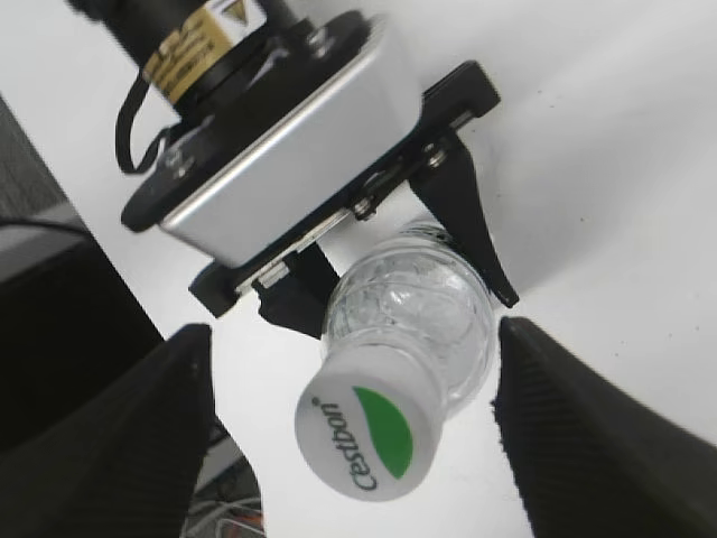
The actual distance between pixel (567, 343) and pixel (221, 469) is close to 60.6 centimeters.
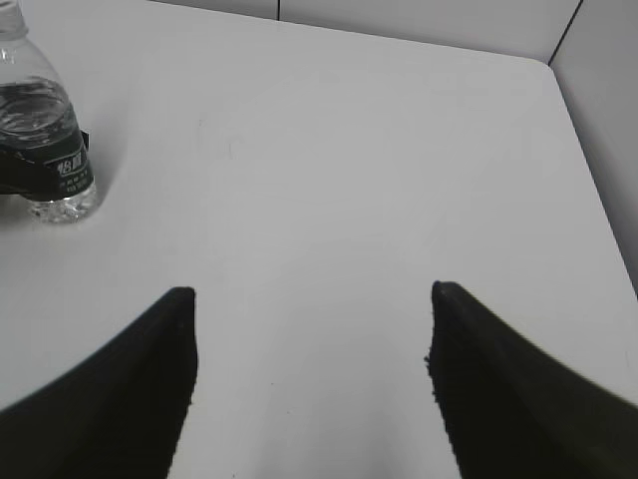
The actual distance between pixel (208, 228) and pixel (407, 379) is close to 21.7 centimeters.
